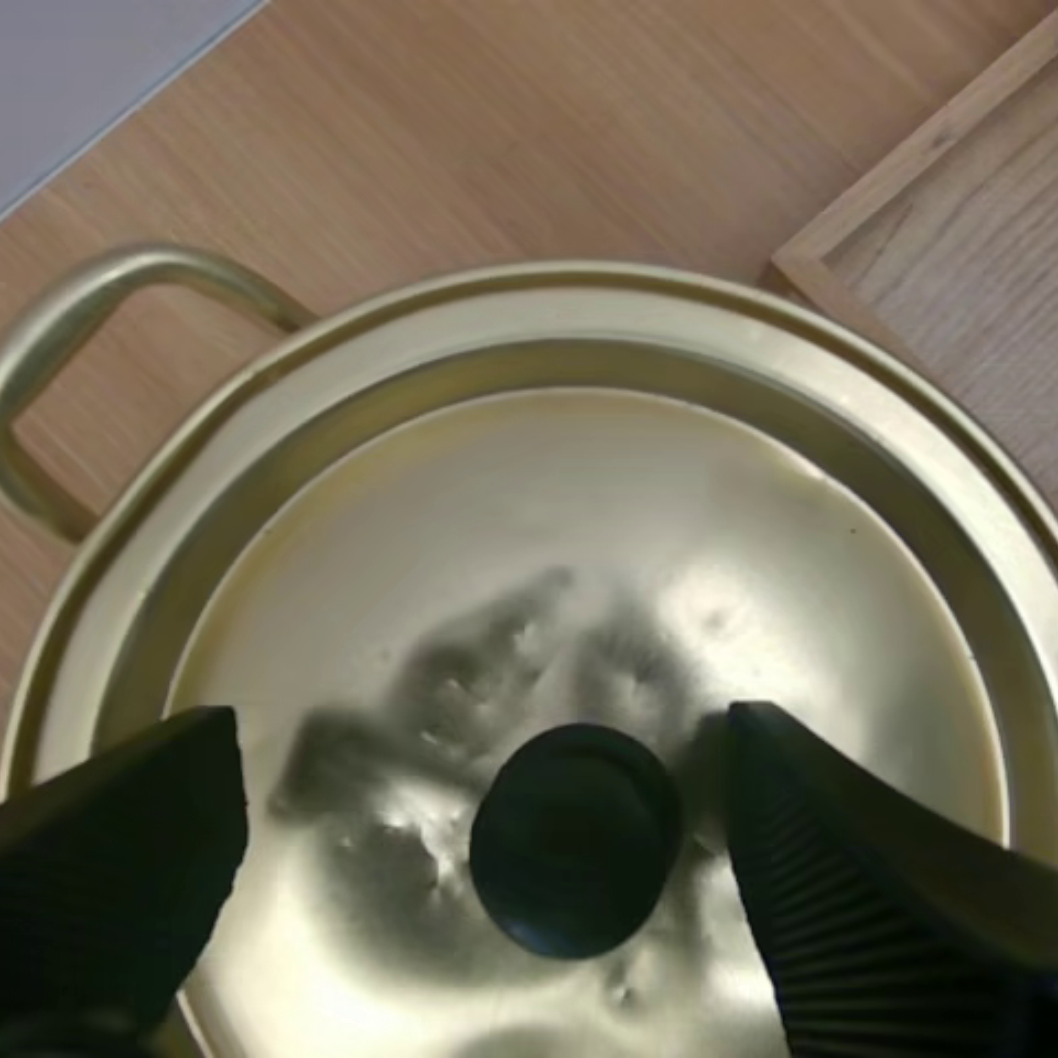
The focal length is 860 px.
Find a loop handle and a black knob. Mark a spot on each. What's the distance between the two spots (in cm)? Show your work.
Loop handle: at (40, 344), depth ~ 12.1 cm
Black knob: at (578, 838), depth ~ 10.0 cm
Gap across the image ~ 9.8 cm
Depth gap = 12.1 - 10.0 = 2.1 cm
Straight-line distance = sqrt(gap across the image**2 + depth gap**2) = sqrt(9.8**2 + 2.1**2) = 10.0 cm
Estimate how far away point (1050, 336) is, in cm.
19.8
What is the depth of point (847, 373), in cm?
13.3
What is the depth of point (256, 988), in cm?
12.7
